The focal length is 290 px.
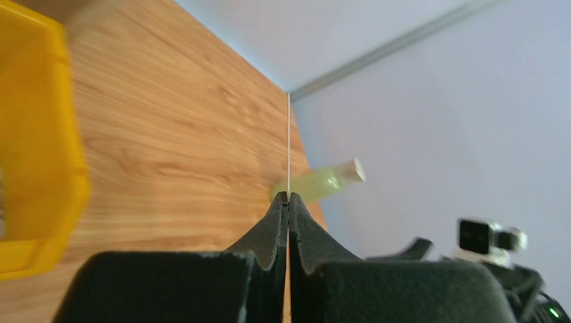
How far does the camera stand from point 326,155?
0.91 m

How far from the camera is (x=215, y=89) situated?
54.9 centimetres

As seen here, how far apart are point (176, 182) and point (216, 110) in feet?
0.63

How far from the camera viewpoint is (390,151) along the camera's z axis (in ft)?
2.71

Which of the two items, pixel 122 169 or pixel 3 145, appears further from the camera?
pixel 122 169

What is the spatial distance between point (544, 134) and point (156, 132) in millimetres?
826

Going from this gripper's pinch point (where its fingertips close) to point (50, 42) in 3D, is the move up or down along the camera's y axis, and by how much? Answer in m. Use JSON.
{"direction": "up", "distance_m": 0.107}

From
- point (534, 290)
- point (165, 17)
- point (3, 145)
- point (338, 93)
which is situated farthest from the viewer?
point (338, 93)

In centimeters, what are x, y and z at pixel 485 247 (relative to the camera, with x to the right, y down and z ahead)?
(23.9, 10.3, 35.3)

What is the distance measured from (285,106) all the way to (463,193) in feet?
1.77

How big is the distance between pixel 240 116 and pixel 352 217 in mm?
444

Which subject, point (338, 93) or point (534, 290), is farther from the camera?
point (338, 93)

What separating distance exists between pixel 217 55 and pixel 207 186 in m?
0.32

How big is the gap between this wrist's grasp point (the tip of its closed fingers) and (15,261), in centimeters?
17.6

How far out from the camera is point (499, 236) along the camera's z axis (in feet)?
1.14

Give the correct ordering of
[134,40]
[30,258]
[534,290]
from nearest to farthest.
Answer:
1. [30,258]
2. [534,290]
3. [134,40]

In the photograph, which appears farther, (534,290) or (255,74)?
(255,74)

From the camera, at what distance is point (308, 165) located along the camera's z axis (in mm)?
926

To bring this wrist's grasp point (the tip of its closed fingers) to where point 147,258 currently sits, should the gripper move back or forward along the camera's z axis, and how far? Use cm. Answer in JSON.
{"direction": "back", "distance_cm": 11.7}

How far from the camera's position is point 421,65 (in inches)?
32.66

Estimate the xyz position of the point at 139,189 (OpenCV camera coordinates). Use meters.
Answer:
(-0.169, 0.028, 0.323)

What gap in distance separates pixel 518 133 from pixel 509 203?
172 millimetres

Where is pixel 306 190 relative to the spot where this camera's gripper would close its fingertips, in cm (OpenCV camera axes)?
(3.1, 3.4, 42.1)

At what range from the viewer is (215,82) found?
1.835ft

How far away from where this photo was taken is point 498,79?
0.73 meters

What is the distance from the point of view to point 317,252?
0.254 feet

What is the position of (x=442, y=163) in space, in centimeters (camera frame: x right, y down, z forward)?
(39.8, -0.3, 75.9)
